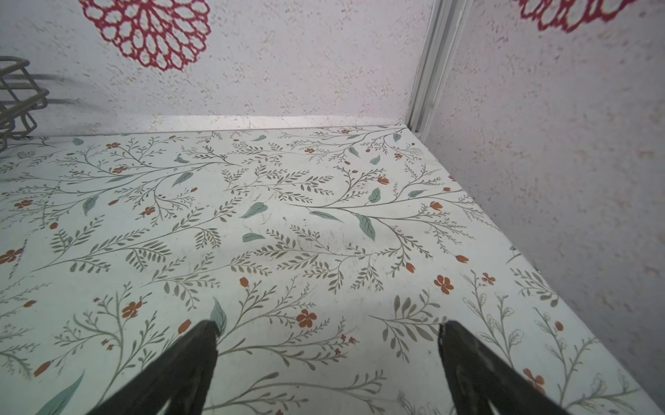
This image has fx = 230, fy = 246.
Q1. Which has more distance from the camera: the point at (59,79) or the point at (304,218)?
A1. The point at (59,79).

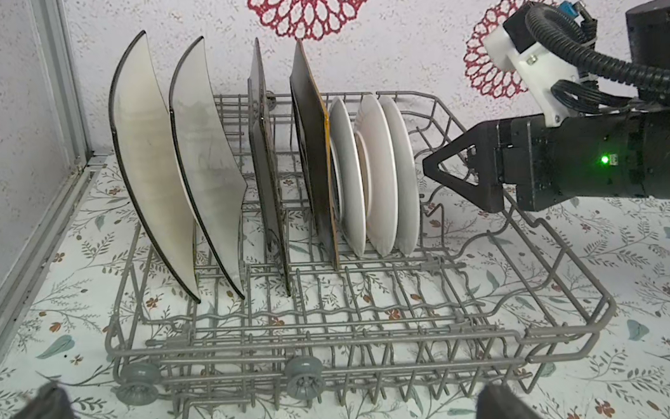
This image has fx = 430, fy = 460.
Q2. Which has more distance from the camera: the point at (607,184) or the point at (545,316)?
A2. The point at (545,316).

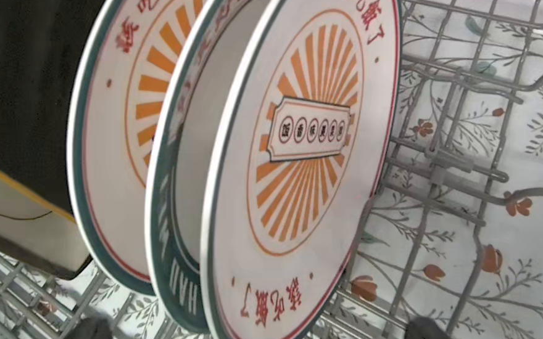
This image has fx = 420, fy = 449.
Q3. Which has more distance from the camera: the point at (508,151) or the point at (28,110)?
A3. The point at (508,151).

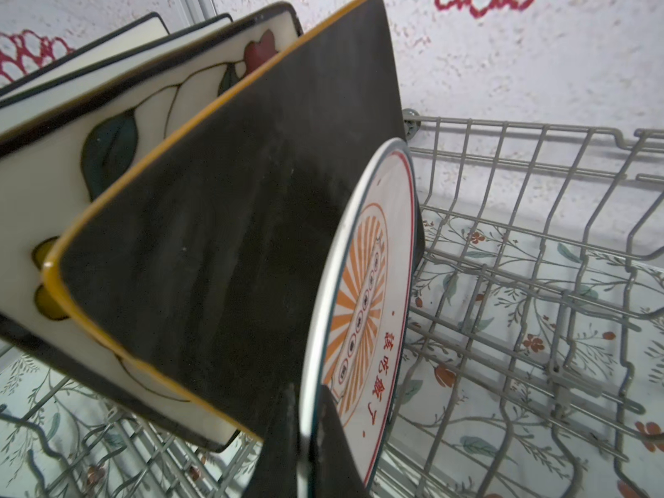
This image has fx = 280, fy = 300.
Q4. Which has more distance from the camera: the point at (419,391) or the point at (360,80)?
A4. The point at (419,391).

